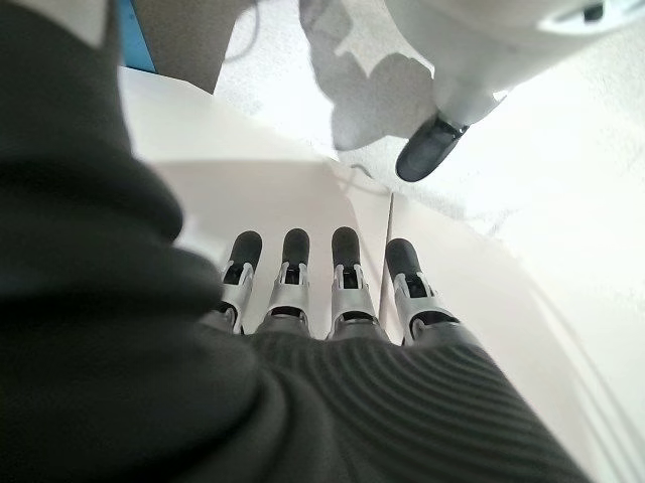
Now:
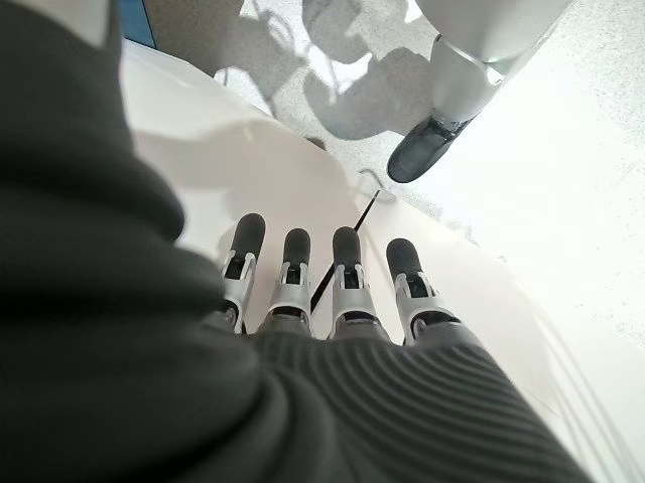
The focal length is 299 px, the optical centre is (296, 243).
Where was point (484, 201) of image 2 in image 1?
[496, 194]
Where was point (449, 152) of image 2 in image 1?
[458, 147]
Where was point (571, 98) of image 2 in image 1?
[578, 84]
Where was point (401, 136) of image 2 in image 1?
[408, 136]
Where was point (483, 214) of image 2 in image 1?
[496, 207]
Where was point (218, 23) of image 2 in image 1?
[213, 39]
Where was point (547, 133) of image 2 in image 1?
[556, 121]
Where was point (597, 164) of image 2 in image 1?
[608, 148]
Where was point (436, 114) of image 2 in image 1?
[443, 115]
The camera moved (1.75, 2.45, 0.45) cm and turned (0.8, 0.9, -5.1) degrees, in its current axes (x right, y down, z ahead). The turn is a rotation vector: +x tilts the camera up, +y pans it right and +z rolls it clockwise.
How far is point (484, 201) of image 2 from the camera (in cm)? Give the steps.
Match in image 1: (496, 194)
Lens distortion: small
Without the rotation = (496, 194) rotated by (-0.8, -0.9, 5.1) degrees = (492, 216)
Parallax in y = 216 - 201 = 15 px
Pixels from centre = 216 - 243 = -27 px
Depth = (focal length * move down - pixels from centre * move ahead) / parallax = (299 * 2.45 - (-27) * 0.45) / 15 = (732.55 - (-12.15)) / 15 = 744.7 / 15 = 49.6 cm
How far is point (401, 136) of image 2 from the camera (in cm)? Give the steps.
Match in image 1: (408, 136)
Lens distortion: small
Without the rotation = (408, 136) rotated by (-0.8, -0.9, 5.1) degrees = (411, 151)
Parallax in y = 151 - 136 = 15 px
Pixels from centre = 151 - 243 = -92 px
Depth = (focal length * move down - pixels from centre * move ahead) / parallax = (299 * 2.45 - (-92) * 0.45) / 15 = (732.55 - (-41.4)) / 15 = 773.95 / 15 = 51.6 cm
